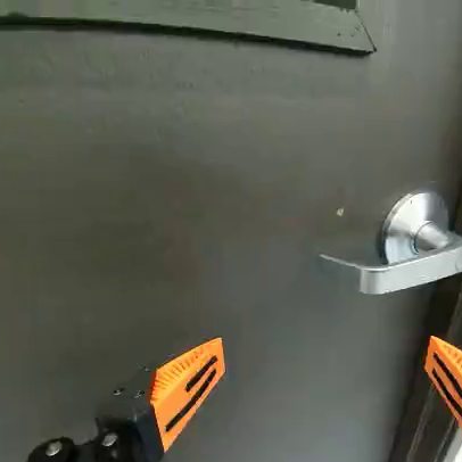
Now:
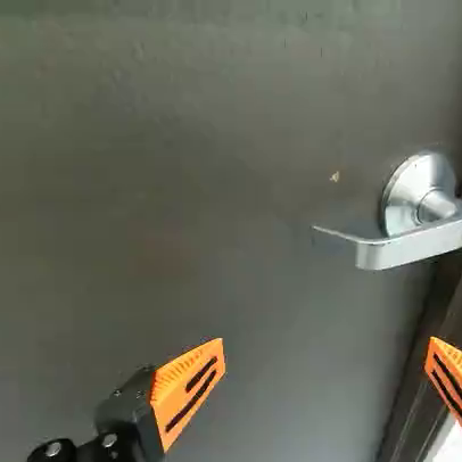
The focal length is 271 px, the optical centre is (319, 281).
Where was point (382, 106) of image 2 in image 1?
[381, 154]
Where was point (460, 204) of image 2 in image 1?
[452, 236]
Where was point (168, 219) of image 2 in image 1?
[196, 249]
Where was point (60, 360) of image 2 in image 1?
[90, 374]
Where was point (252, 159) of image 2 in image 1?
[269, 199]
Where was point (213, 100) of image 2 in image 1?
[239, 153]
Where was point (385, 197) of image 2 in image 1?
[384, 229]
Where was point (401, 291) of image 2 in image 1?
[401, 315]
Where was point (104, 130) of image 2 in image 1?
[150, 177]
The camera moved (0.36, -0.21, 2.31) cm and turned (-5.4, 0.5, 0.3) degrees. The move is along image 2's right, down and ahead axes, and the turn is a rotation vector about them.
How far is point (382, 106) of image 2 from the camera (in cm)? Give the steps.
Match in image 1: (381, 154)
Lens distortion: small
Without the rotation = (381, 154) rotated by (5.4, -0.5, -0.3) degrees = (381, 121)
Disparity in y = 121 - 106 = 15 px
Pixels from centre = 121 - 281 = -160 px
Depth = (focal length * move down - pixels from centre * move ahead) / disparity = (271 * (-0.21) - (-160) * 2.31) / 15 = (-56.91 - (-369.6)) / 15 = 312.69 / 15 = 20.8 cm
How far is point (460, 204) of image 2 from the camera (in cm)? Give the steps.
Match in image 1: (452, 236)
Lens distortion: small
Without the rotation = (452, 236) rotated by (5.4, -0.5, -0.3) degrees = (451, 209)
Disparity in x = 451 - 460 = -9 px, too small to triangulate
Depth ≈ 22.5 cm
